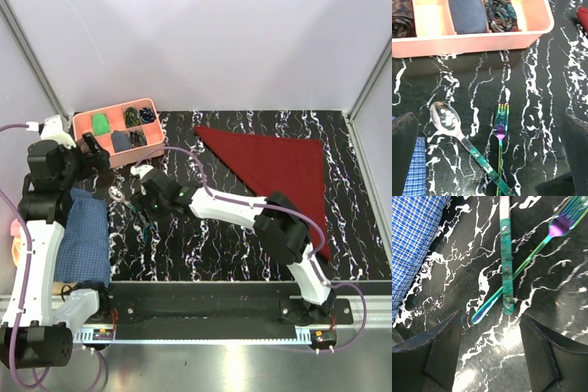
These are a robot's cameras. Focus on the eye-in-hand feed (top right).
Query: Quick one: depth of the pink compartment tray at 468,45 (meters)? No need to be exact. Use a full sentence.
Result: The depth of the pink compartment tray at 468,45 is 0.43 m.
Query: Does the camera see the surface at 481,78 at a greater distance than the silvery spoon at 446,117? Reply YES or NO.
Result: YES.
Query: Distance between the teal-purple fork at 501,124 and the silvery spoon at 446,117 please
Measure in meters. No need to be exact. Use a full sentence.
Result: Between the teal-purple fork at 501,124 and the silvery spoon at 446,117, the distance is 0.10 m.
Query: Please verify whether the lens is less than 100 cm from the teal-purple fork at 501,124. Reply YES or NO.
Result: YES.
